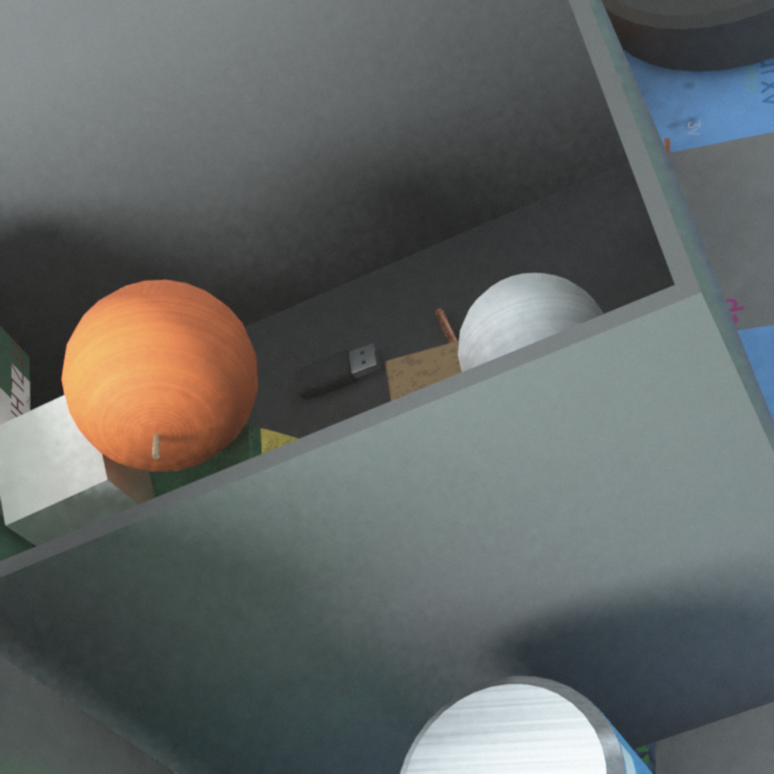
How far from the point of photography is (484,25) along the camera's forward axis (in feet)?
2.001

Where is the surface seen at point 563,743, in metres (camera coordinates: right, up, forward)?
(0.047, -0.095, 0.418)

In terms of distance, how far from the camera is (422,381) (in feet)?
2.022

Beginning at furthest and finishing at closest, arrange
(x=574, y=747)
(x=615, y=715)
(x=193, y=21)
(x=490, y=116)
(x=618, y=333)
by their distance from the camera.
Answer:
1. (x=490, y=116)
2. (x=193, y=21)
3. (x=615, y=715)
4. (x=574, y=747)
5. (x=618, y=333)

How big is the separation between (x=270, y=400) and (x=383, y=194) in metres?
0.104

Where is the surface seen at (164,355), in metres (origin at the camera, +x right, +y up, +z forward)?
(-0.075, 0.011, 0.530)

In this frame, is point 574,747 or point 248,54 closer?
point 574,747

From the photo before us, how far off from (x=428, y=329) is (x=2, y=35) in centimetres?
21.5

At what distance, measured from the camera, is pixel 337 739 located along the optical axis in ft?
1.635

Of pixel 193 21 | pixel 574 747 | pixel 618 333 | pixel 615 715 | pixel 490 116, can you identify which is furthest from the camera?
pixel 490 116

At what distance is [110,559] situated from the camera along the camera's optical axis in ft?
1.313

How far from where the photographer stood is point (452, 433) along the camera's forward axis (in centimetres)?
38.1

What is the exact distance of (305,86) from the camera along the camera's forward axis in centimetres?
61.9

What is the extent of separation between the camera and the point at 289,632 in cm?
44.2

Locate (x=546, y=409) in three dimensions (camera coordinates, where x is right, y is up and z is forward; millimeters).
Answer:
(39, -5, 380)

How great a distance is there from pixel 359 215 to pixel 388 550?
287mm

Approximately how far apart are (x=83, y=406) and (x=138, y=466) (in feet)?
0.099

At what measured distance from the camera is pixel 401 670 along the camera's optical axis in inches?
18.50

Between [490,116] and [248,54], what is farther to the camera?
[490,116]

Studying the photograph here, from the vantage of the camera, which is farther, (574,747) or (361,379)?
(361,379)

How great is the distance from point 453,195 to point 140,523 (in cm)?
32.5

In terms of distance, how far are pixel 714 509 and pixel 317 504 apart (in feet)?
0.366

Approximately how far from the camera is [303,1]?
0.588 meters
